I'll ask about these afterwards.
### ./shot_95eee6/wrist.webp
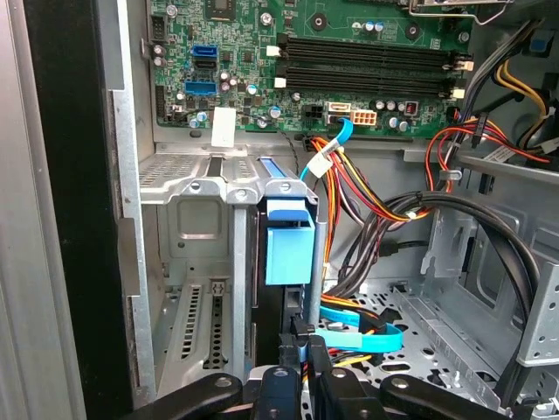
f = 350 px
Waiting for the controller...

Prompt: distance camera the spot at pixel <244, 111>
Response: 26.3 cm.

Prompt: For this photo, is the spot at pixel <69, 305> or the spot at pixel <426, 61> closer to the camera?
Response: The spot at pixel <69, 305>.

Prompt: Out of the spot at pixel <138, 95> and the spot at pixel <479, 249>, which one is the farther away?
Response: The spot at pixel <479, 249>.

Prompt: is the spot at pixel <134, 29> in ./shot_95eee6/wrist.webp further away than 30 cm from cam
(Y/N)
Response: N.

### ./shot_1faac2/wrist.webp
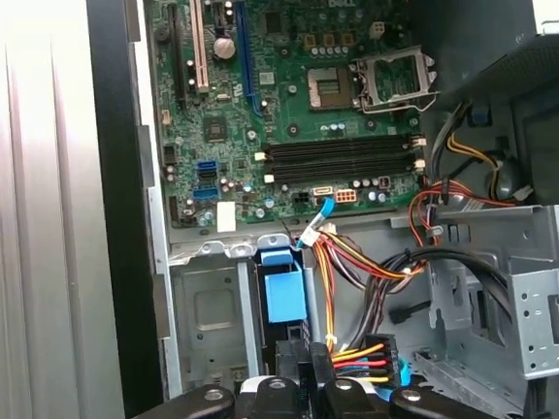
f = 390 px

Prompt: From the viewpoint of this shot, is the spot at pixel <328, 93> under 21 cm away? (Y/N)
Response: N.

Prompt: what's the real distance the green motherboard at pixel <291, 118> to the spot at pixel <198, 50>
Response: 10.2 cm.

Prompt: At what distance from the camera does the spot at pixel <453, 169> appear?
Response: 38.3 cm.

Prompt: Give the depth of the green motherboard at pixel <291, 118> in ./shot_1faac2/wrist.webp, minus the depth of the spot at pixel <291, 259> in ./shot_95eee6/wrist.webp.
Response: 20.5 cm.

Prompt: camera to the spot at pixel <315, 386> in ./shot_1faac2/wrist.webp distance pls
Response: 11.8 cm.

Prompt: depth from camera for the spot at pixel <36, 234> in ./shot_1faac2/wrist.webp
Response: 34.7 cm.

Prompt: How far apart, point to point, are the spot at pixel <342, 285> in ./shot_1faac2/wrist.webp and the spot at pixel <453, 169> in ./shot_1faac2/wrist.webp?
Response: 16.1 cm.

